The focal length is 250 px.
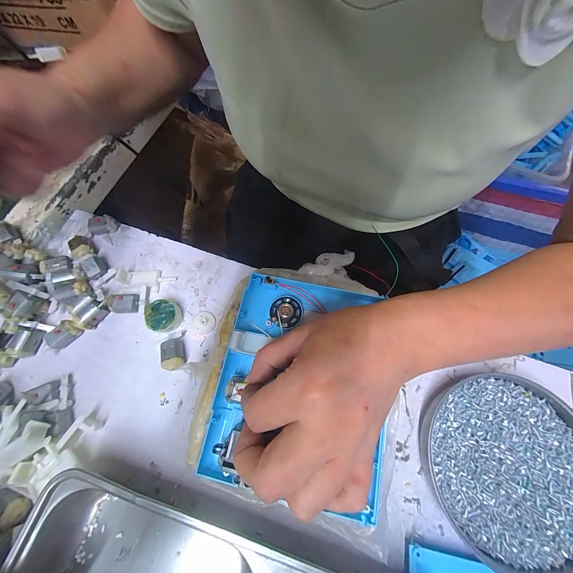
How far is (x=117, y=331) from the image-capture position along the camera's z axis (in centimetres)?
25.9

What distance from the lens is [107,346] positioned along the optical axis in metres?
0.256

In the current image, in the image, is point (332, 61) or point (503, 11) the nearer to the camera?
point (503, 11)

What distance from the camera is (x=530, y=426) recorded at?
21.0 centimetres

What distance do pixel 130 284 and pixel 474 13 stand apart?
331mm

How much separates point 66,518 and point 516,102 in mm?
425

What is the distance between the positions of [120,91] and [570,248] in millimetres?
417

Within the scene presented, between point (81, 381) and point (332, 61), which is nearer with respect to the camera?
point (332, 61)

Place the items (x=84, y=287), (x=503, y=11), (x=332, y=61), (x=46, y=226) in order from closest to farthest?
(x=503, y=11) < (x=332, y=61) < (x=84, y=287) < (x=46, y=226)

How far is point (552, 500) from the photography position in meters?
0.195

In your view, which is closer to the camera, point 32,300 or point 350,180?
point 350,180

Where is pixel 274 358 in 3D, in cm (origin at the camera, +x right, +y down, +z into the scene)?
(-0.8, 5.1, 17.5)

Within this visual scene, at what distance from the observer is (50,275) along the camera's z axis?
0.260 m

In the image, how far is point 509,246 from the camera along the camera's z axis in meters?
0.817

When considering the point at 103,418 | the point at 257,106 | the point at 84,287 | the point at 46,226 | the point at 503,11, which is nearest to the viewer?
the point at 503,11

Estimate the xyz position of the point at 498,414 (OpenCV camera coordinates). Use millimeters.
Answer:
(188, 113, 218)

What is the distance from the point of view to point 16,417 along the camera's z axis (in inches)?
7.86

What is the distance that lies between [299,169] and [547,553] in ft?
1.173

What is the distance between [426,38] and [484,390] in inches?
10.58

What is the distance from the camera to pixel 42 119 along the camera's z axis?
0.173 m

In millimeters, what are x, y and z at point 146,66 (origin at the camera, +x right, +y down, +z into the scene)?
(-150, -236, 265)

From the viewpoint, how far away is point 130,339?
256 mm

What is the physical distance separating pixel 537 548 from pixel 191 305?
0.350 m
